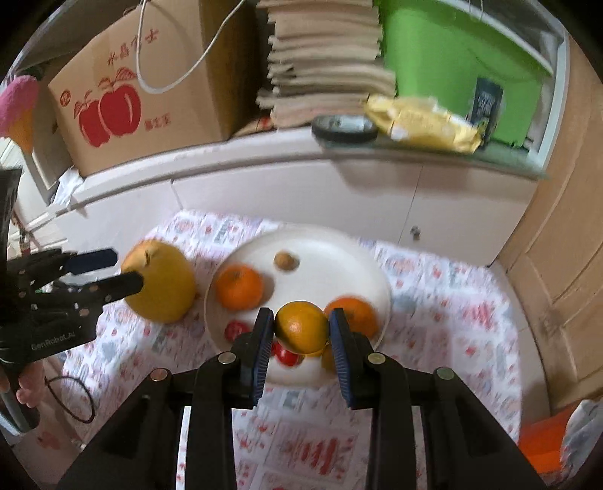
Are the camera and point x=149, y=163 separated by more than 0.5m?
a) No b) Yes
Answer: a
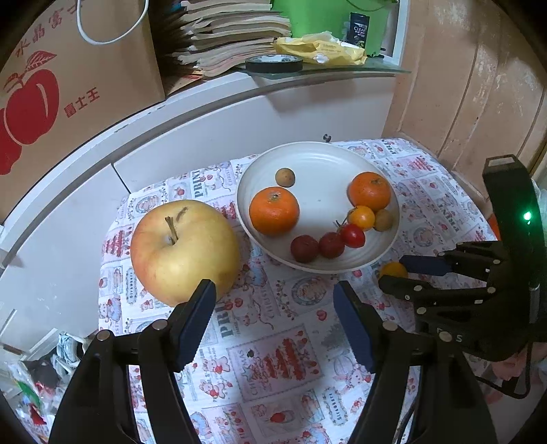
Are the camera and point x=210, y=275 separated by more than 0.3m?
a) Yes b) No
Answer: b
